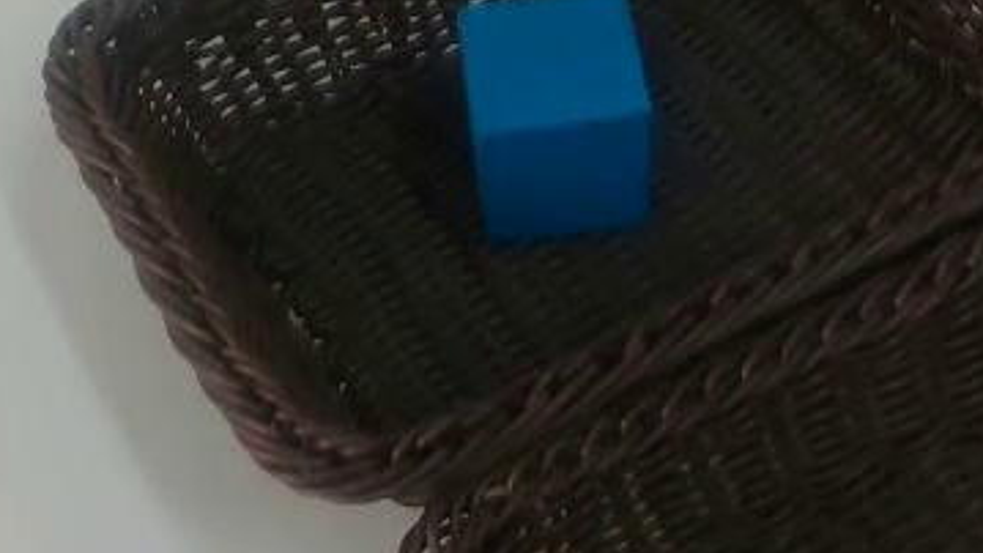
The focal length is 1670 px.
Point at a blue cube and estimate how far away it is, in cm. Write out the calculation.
Location: (557, 116)
Endpoints: (470, 126), (649, 102)
Size in the image = sqrt((649 - 470)^2 + (126 - 102)^2) = 181 px
True size ≈ 5.0 cm
Distance from the camera = focal length * true size / size in the image = 1670 * 5.0 / 181 = 46.1 cm
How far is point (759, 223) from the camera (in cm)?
50.3
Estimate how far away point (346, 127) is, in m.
0.53
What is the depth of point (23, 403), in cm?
49.3
